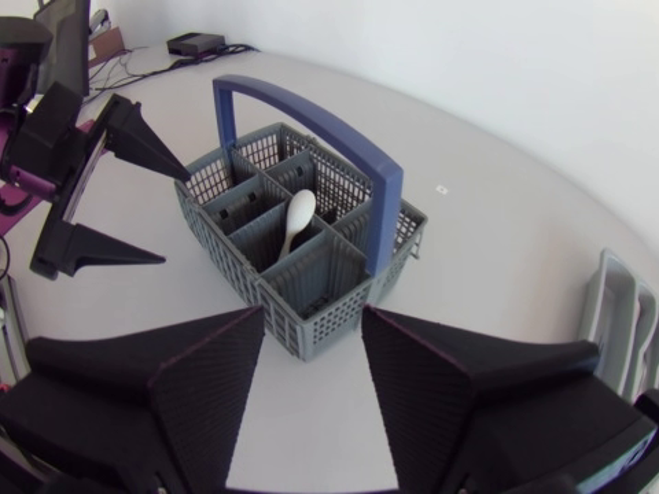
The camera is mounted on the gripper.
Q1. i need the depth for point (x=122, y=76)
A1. ~807 millimeters

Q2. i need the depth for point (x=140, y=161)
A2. ~230 millimeters

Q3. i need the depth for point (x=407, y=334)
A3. ~86 millimeters

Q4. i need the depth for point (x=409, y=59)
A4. ~614 millimeters

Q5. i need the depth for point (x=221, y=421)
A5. ~81 millimeters

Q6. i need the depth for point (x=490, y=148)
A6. ~559 millimeters

